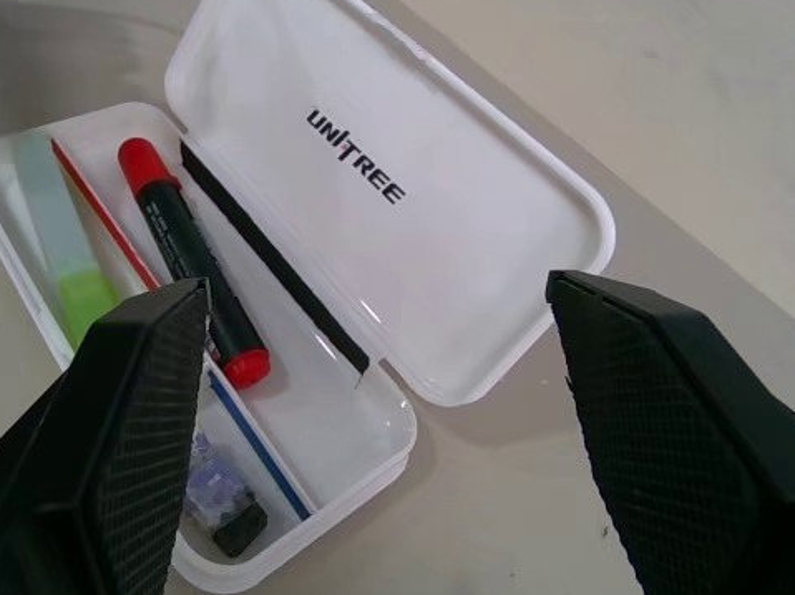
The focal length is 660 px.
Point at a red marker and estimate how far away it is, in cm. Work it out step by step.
Pixel: (243, 358)
Opposite edges: (172, 272), (210, 252)
Size in pixels = √((210 − 172)² + (272 − 252)²) = 43 px
Physical size ≈ 1.6 cm
Depth = focal length × physical size ÷ size in pixels = 660 × 1.6 ÷ 43 = 24.6 cm
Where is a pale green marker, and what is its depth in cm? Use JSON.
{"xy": [83, 292], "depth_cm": 22.7}
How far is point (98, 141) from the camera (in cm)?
29.2
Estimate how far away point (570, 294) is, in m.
0.099
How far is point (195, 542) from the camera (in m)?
0.197
